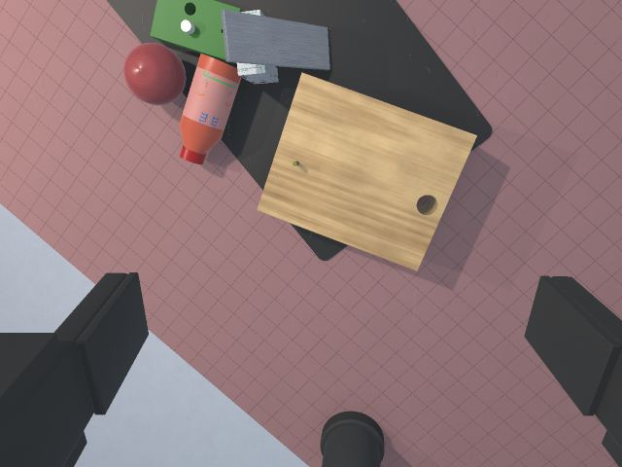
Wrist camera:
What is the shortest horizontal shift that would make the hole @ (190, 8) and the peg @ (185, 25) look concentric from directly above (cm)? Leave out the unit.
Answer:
2.1
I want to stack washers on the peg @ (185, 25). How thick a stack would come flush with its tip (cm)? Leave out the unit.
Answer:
1.2
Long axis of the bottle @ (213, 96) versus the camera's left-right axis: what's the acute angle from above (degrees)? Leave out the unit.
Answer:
68
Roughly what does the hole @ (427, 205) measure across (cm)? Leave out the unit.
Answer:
2.2
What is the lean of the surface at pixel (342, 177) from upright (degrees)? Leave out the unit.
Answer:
90
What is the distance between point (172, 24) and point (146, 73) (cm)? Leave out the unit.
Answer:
7.8
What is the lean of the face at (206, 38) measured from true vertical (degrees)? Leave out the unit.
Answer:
90
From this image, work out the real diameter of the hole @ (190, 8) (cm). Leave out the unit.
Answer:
1.4
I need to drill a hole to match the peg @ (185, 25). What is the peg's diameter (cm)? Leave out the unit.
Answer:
1.2
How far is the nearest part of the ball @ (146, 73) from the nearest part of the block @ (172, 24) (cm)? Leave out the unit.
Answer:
0.8
